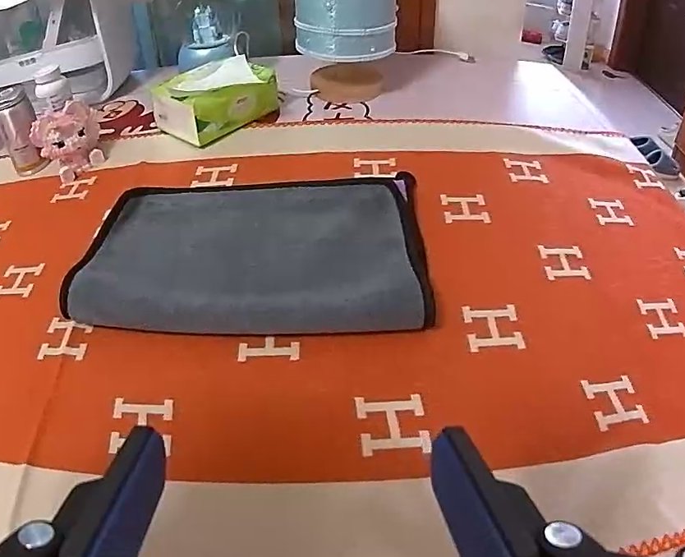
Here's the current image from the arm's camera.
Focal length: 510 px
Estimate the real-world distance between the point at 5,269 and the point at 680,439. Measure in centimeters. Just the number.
62.7

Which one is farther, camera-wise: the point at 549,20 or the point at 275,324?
point at 549,20

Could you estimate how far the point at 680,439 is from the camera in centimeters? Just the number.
30.6

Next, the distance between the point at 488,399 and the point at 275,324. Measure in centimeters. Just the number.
16.5

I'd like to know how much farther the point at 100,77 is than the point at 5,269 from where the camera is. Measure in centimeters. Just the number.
22.8

